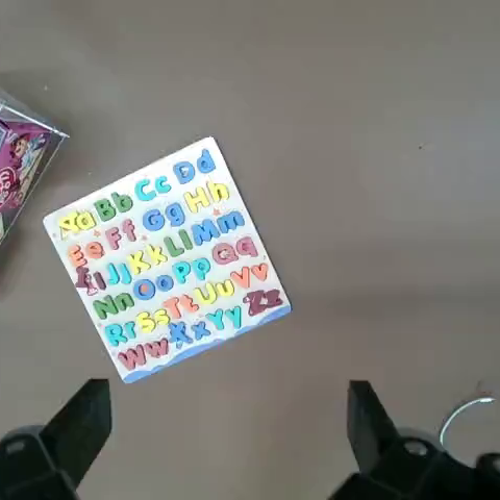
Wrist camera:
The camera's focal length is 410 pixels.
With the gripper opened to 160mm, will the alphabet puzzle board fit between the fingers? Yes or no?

no

